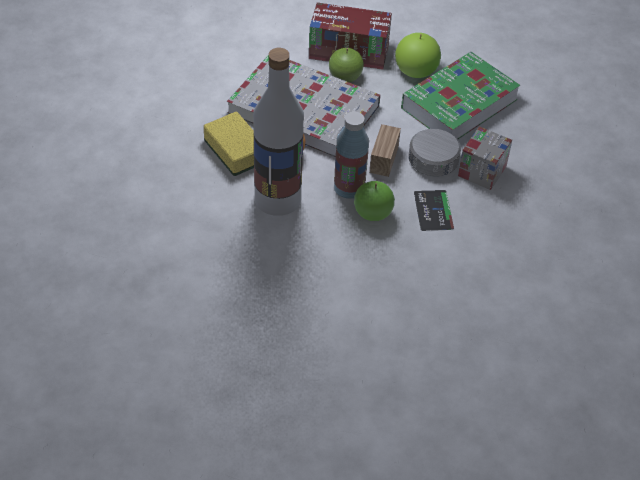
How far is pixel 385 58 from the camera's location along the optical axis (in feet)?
6.872

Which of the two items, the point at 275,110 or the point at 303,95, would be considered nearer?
the point at 275,110

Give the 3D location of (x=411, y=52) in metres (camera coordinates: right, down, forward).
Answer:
(0.160, -0.328, 2.016)

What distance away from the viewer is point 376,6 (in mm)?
2200

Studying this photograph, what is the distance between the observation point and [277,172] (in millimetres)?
1768

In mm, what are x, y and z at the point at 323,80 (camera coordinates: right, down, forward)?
(6, -279, 2017)

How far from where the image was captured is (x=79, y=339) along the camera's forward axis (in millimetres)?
1674

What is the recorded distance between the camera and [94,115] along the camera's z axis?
1.980m

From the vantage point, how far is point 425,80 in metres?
2.014

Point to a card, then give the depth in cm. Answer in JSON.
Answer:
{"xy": [433, 210], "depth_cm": 186.1}

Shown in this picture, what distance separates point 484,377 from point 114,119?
78.1 centimetres

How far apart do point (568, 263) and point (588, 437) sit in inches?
12.30

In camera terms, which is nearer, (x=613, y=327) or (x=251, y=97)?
(x=613, y=327)

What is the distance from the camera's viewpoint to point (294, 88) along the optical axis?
6.565 feet

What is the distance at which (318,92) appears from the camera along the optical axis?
1.996 meters

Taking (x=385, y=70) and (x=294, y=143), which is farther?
(x=385, y=70)

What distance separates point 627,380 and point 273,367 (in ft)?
1.670

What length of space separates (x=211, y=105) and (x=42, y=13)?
407 millimetres
